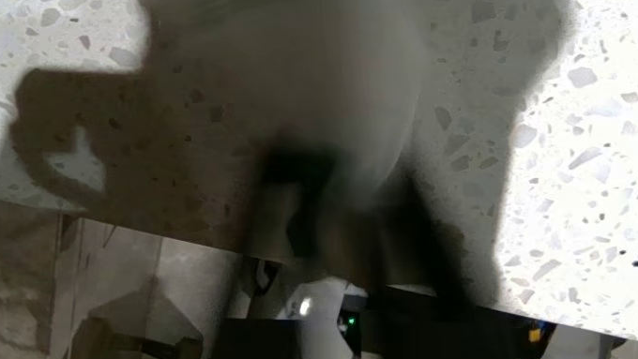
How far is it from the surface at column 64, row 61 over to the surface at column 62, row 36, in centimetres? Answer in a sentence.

In the real scene, the surface at column 64, row 61 and the surface at column 62, row 36 are separated by 0.6 cm, point to point.

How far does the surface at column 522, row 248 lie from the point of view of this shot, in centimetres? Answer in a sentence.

From the viewpoint of this photo, the surface at column 522, row 248 is 15.9 cm away.

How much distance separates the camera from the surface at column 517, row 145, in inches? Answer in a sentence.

The camera is separated from the surface at column 517, row 145 by 5.7 in.

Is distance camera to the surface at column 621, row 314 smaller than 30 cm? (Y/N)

Y

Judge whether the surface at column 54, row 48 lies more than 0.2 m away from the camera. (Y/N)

N

